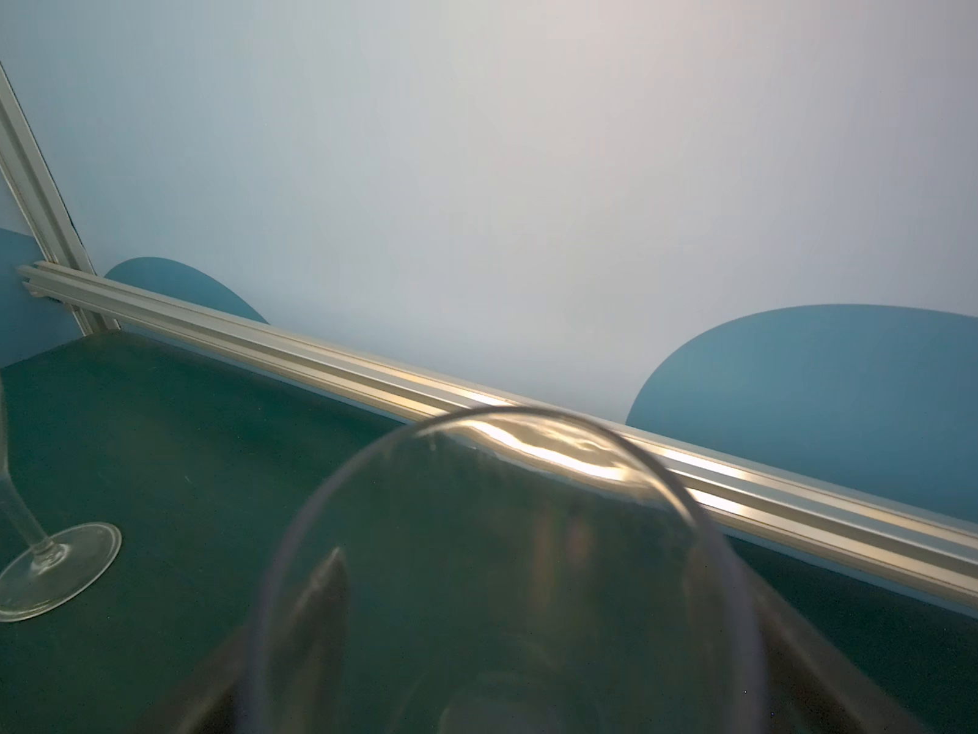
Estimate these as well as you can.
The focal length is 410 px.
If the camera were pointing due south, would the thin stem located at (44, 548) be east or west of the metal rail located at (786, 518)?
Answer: east
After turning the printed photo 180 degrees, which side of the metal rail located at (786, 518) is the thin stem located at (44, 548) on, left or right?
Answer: right
